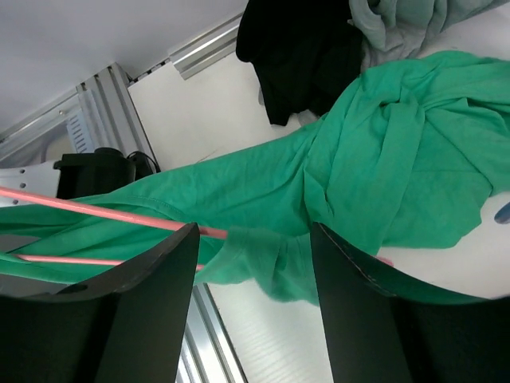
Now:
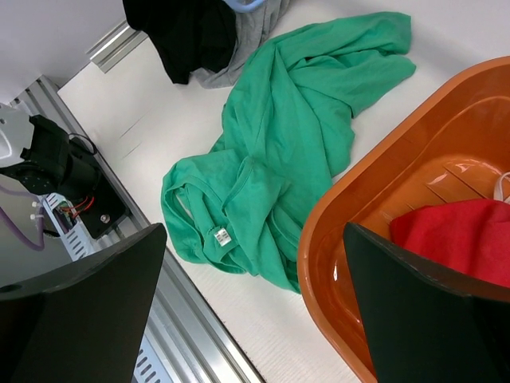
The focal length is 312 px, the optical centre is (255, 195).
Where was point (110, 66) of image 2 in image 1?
[193, 73]
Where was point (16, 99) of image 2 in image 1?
[83, 84]
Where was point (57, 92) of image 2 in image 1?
[128, 88]
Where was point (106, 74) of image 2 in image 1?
[186, 81]
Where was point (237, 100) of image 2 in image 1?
[351, 177]
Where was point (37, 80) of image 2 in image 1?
[109, 68]
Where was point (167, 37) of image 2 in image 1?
[277, 71]
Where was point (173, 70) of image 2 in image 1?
[274, 110]
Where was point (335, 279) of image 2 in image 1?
out of view
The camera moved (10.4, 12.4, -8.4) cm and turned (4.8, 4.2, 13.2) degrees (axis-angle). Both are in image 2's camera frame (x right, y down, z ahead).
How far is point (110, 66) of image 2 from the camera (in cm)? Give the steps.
Match in image 1: (193, 73)
Lens distortion: small
Corrected for the turn = (193, 73) rotated by (-4.8, -4.2, -13.2) degrees = (148, 120)
Parallax in y = 120 − 66 = 54 px
Pixels from centre = 120 − 195 = -75 px
Depth = (focal length × move down − pixels from centre × move ahead) ÷ parallax = (312 × 12.4 − (-75) × (-8.4)) ÷ 54 = (3868.8 − 630) ÷ 54 = 3238.8 ÷ 54 = 60.0 cm
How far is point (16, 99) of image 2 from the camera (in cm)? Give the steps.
Match in image 1: (83, 84)
Lens distortion: small
Corrected for the turn = (83, 84) rotated by (-4.8, -4.2, -13.2) degrees = (37, 153)
Parallax in y = 153 − 99 = 54 px
Pixels from centre = 153 − 195 = -42 px
Depth = (focal length × move down − pixels from centre × move ahead) ÷ parallax = (312 × 12.4 − (-42) × (-8.4)) ÷ 54 = (3868.8 − 352.8) ÷ 54 = 3516 ÷ 54 = 65.1 cm
